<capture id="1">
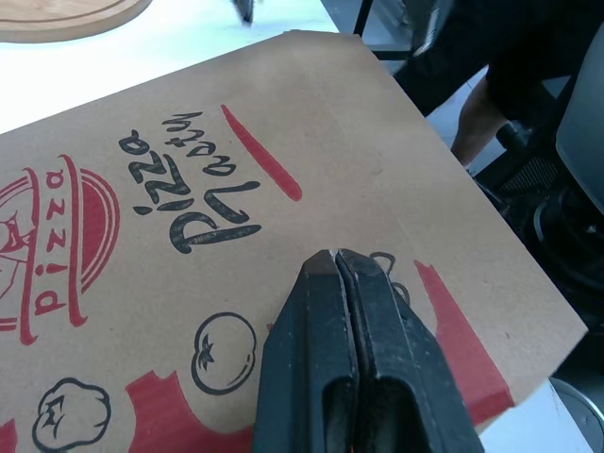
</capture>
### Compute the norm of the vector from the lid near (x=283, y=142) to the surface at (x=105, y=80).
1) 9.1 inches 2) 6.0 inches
1

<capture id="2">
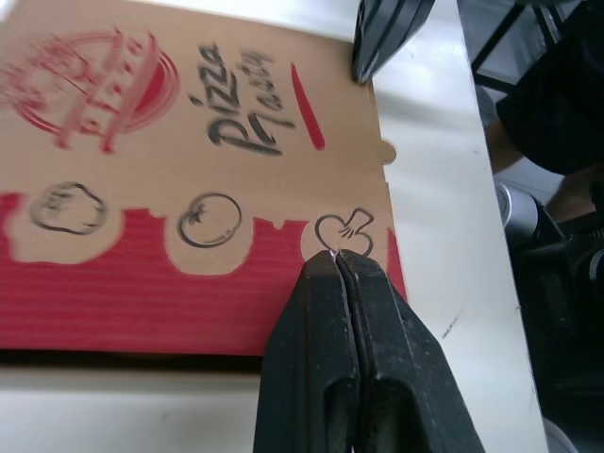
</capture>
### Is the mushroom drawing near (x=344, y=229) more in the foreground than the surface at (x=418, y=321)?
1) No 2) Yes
1

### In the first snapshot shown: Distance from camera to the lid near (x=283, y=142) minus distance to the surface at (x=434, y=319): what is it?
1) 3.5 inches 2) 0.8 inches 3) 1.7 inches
3

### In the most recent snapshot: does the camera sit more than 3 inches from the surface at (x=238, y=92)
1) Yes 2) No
1

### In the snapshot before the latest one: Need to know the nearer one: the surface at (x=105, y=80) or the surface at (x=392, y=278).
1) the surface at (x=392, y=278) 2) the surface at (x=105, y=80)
1

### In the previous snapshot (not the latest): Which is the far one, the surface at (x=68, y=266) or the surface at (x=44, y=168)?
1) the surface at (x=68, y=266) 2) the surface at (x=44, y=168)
2

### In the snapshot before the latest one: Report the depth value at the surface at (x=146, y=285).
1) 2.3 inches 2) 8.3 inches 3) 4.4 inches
3

